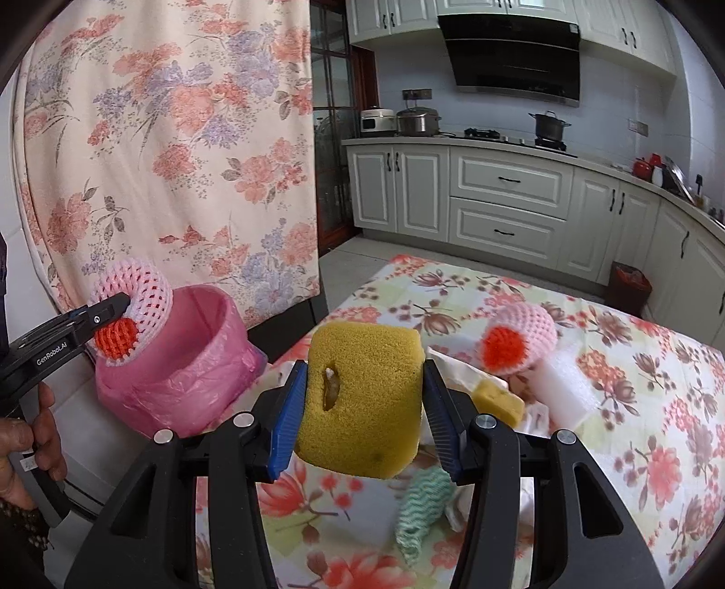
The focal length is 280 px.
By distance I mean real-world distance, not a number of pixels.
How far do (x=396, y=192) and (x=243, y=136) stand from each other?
1.439 meters

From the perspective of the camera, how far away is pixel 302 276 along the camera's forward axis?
77.2 centimetres

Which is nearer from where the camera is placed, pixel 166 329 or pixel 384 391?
pixel 384 391

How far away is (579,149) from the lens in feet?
4.176

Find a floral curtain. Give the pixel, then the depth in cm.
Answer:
[172,136], 35.4 cm

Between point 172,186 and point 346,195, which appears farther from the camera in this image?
point 346,195

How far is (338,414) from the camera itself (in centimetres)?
10.3

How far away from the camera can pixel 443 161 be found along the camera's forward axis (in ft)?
4.912

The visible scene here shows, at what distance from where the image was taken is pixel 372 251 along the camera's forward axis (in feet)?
6.598

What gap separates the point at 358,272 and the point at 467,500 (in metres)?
1.671

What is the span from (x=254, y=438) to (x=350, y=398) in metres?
0.046

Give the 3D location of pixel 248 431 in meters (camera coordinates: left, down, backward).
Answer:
(0.032, 0.037, -0.067)

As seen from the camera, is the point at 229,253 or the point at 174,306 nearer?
the point at 174,306

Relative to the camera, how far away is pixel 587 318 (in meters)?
0.347

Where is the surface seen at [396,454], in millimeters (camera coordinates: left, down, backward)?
(-13, 61, -97)

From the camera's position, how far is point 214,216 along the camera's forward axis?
1.622 ft

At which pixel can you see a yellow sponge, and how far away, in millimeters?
(363,399), 106 millimeters

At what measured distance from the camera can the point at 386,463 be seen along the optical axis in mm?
96

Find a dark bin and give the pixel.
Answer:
(630, 281)

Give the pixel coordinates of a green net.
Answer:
(422, 512)

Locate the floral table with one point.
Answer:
(635, 363)

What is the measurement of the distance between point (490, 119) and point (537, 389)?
205.3 cm
